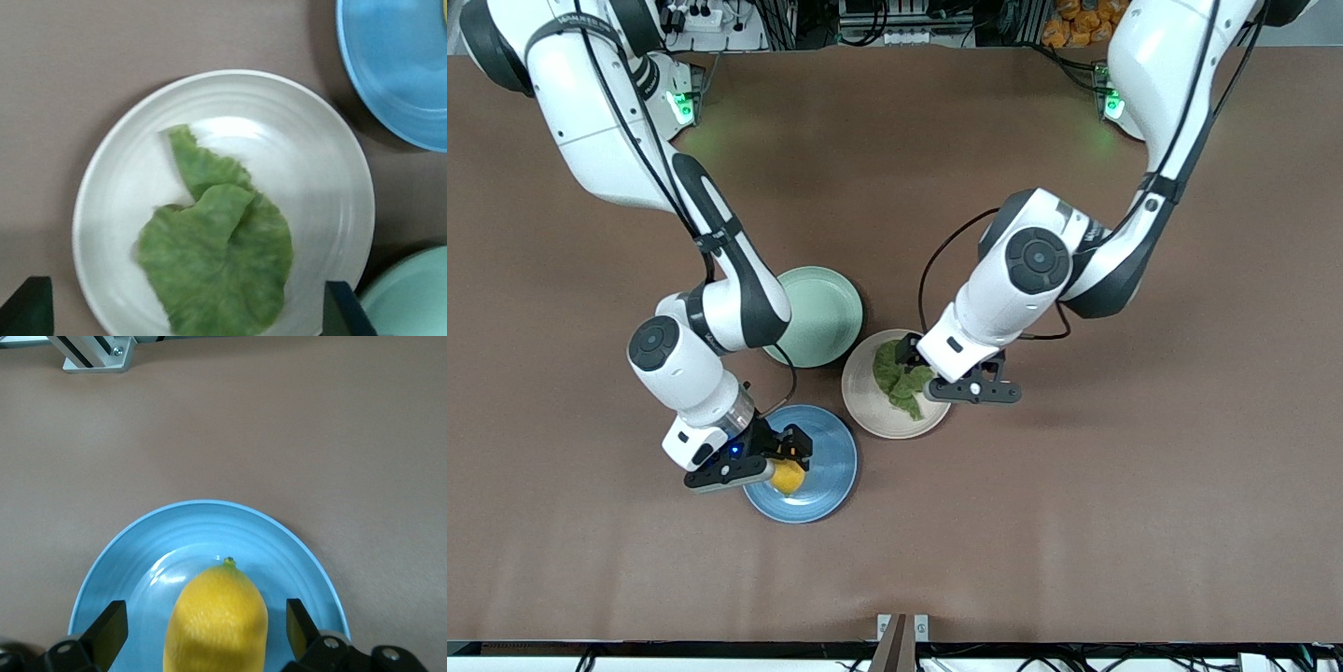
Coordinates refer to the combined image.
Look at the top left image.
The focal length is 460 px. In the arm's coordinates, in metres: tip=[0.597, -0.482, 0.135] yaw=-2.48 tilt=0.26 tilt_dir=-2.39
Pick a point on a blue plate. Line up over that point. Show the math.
Blue plate: pixel (404, 16)
Where the gripper would land: (147, 212)
Offset right in the image ≈ 0.188 m
Offset up in the image ≈ 0.127 m
Image right, in the arm's axes = (cos(yaw), sin(yaw)) = (cos(-2.48), sin(-2.48)) = (-0.789, -0.614)
Image up, in the arm's axes = (-sin(yaw), cos(yaw)) = (0.614, -0.789)
Move = offset right × image right + offset up × image up = 0.188 × (-0.789, -0.614) + 0.127 × (0.614, -0.789) = (-0.070, -0.216) m
Goal = tip + move = (0.597, -0.482) + (-0.070, -0.216) = (0.527, -0.698) m
Distance to move = √((-0.070)² + (-0.216)²) = 0.227 m
Already lined up (within 0.02 m)? 0.227 ≥ 0.02, so no
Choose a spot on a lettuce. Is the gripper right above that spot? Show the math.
Lettuce: pixel (214, 255)
Where the gripper would land: (147, 212)
Offset right in the image ≈ 0.041 m
Offset up in the image ≈ -0.029 m
Image right, in the arm's axes = (cos(yaw), sin(yaw)) = (cos(-2.48), sin(-2.48)) = (-0.789, -0.614)
Image up, in the arm's axes = (-sin(yaw), cos(yaw)) = (0.614, -0.789)
Move = offset right × image right + offset up × image up = 0.041 × (-0.789, -0.614) + (-0.029) × (0.614, -0.789) = (-0.050, -0.002) m
Goal = tip + move = (0.597, -0.482) + (-0.050, -0.002) = (0.547, -0.484) m
Distance to move = √((-0.050)² + (-0.002)²) = 0.050 m
Lined up (within 0.02 m)? 0.050 ≥ 0.02, so no
